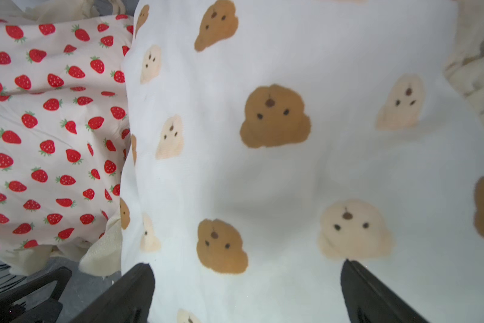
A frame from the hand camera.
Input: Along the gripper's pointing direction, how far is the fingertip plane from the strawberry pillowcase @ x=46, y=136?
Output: About 179 millimeters, forward only.
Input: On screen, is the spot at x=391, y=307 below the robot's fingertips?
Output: Yes.
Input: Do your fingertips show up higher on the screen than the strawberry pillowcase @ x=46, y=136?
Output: No.
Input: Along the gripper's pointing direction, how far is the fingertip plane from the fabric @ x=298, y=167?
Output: About 50 millimeters, forward only.
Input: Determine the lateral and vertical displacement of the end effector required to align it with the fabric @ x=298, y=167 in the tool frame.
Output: Slide 31 millimeters to the right and 24 millimeters up.
